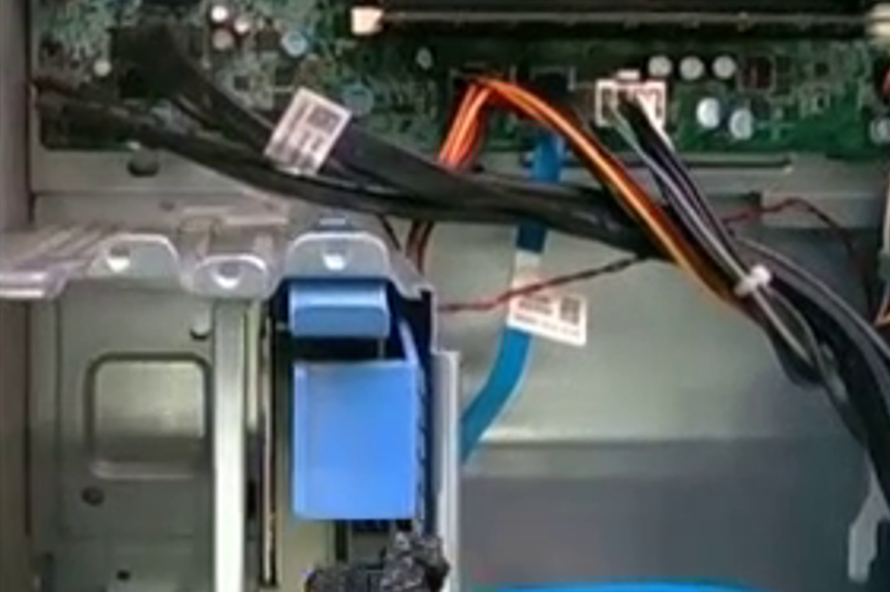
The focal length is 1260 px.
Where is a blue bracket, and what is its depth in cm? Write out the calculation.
Location: (362, 381)
Opposite edges: (353, 283), (362, 520)
Size in the image = √((362 - 353)² + (520 - 283)²) = 237 px
Actual size ≈ 4.0 cm
Depth = focal length · actual size / size in the image = 1260 · 4.0 / 237 = 21.3 cm
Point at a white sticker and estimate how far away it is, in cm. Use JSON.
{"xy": [311, 128], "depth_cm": 27.9}
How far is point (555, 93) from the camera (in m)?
0.33
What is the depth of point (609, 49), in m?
0.35
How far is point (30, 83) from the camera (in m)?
0.35
